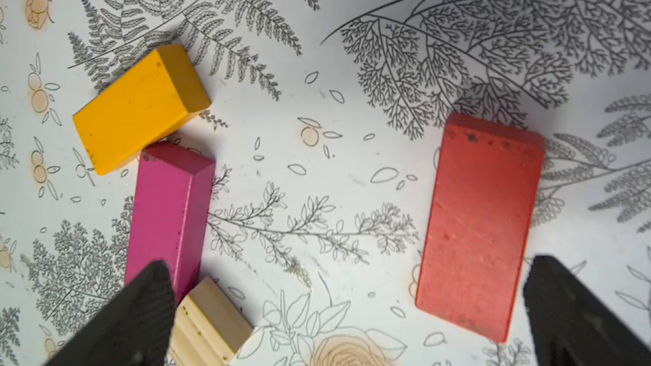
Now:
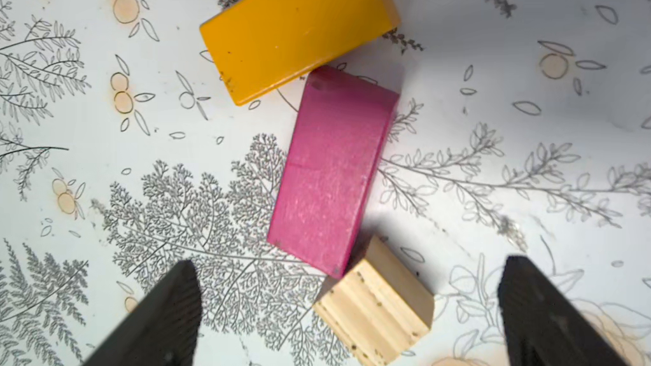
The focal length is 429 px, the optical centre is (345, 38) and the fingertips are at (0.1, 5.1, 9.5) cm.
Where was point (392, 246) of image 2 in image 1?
[222, 285]
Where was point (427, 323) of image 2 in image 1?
[234, 349]
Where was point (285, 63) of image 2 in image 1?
[126, 142]
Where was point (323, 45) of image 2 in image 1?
[149, 127]
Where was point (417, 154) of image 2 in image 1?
[231, 209]
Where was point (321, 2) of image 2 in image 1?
[144, 95]
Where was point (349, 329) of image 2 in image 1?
[182, 356]
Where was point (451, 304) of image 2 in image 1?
[266, 335]
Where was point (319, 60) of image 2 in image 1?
[149, 138]
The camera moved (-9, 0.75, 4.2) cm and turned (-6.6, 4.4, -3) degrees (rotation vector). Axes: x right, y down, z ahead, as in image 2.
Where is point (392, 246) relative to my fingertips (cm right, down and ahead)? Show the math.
In image 1: (222, 285)
Lens distortion: small
With the camera's turn undone = (222, 285) rotated by (6.6, -4.4, 3) degrees = (182, 221)
Parallax in x = 182 - 392 = -210 px
Pixels from centre = 182 - 345 = -163 px
Depth = (focal length × move right - pixels from centre × move ahead) / parallax = (429 × (-9) - (-163) × 4.2) / (-210) = (-3861 - (-684.6)) / (-210) = -3176.4 / (-210) = 15.1 cm
Right of the camera ≈ 1.6 cm
Down from the camera ≈ 6.8 cm
From the fingertips = (right, down, depth) - fingertips = (1.6, 6.8, 15.1) - (0.1, 5.1, 9.5) = (1.5, 1.7, 5.6) cm
If I closed now, would that point be between the fingertips? no
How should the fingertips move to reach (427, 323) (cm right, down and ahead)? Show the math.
In image 1: (234, 349)
Lens distortion: small
With the camera's turn undone = (234, 349) rotated by (6.6, -4.4, 3) degrees = (193, 279)
Parallax in x = 193 - 427 = -234 px
Pixels from centre = 193 - 345 = -152 px
Depth = (focal length × move right - pixels from centre × move ahead) / parallax = (429 × (-9) - (-152) × 4.2) / (-234) = (-3861 - (-638.4)) / (-234) = -3222.6 / (-234) = 13.8 cm
Right of the camera ≈ 2.6 cm
Down from the camera ≈ 8.6 cm
From the fingertips = (right, down, depth) - fingertips = (2.6, 8.6, 13.8) - (0.1, 5.1, 9.5) = (2.5, 3.5, 4.3) cm
If I closed now, would that point be between the fingertips? no
